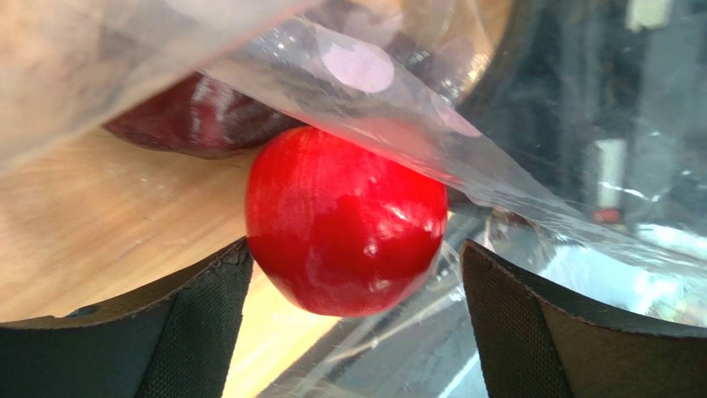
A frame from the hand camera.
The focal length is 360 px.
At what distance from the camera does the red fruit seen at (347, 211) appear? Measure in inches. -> 4.6 inches
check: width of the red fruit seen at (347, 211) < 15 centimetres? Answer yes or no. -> Yes
